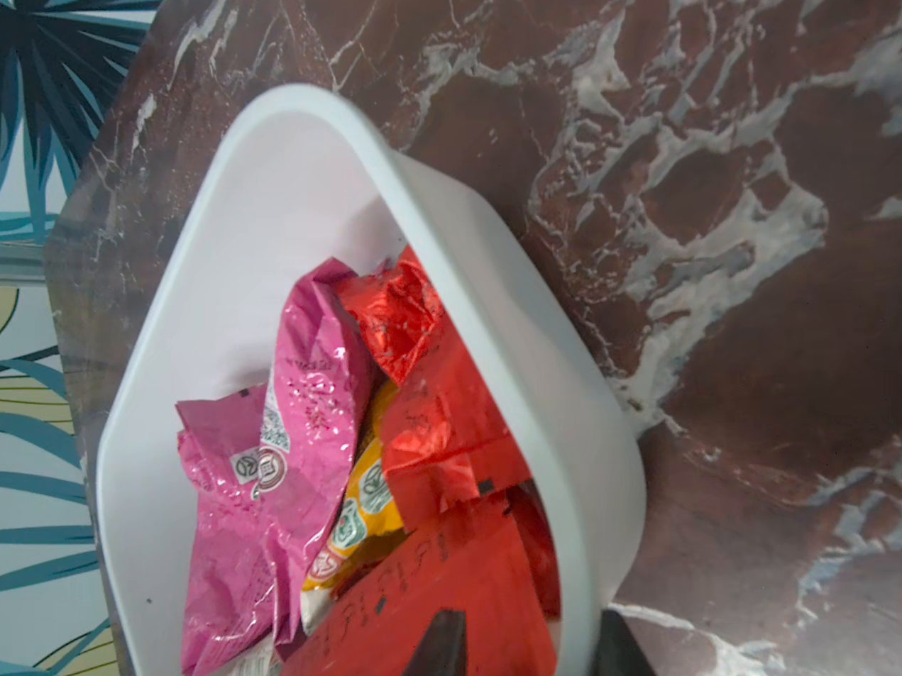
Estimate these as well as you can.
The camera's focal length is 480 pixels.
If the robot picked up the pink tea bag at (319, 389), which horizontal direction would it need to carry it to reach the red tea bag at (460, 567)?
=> Right
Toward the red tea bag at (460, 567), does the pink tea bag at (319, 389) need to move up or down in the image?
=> Down
